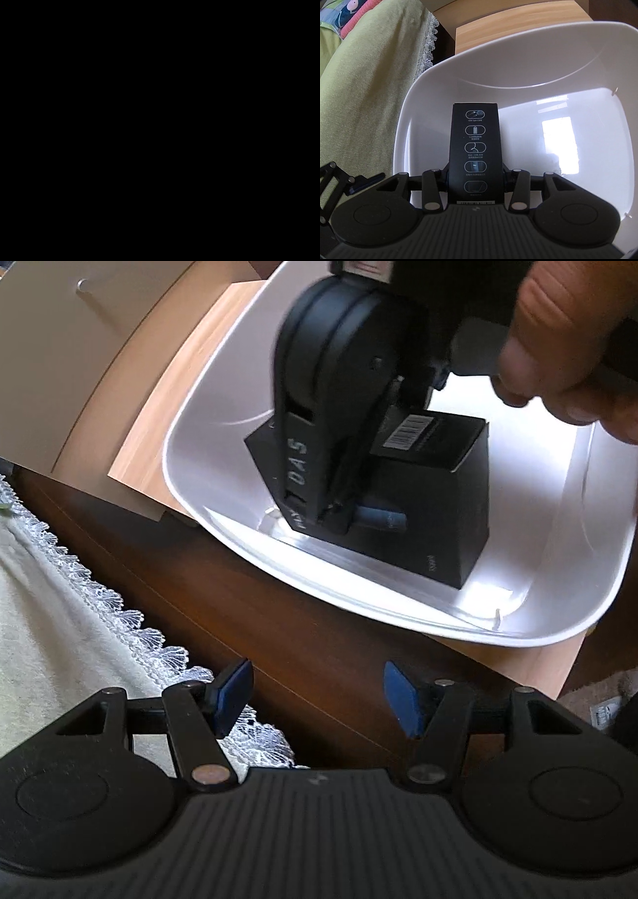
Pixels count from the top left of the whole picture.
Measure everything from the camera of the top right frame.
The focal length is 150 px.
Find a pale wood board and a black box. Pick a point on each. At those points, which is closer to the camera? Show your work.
Pale wood board: at (519, 22), depth: about 25.9 cm
Black box: at (476, 147), depth: about 10.9 cm
Depths: 10.9 < 25.9
Closer: black box
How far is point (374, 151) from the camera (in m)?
0.254
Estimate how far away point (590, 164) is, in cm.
16.0
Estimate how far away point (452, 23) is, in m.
0.333
